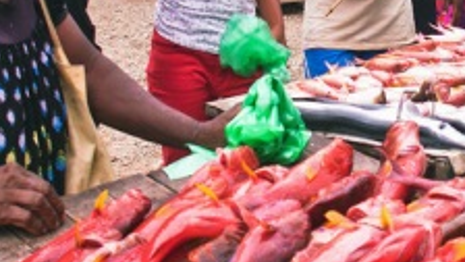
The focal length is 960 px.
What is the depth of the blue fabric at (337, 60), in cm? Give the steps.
Opposite edges: (303, 51), (385, 50)
Real size ≈ 37.7 cm
Size in the image = √((385 − 303)² + (51 − 50)²) = 82 px
Distance from the camera = focal length × real size / size in the image = 960 × 37.7 / 82 = 441.4 cm
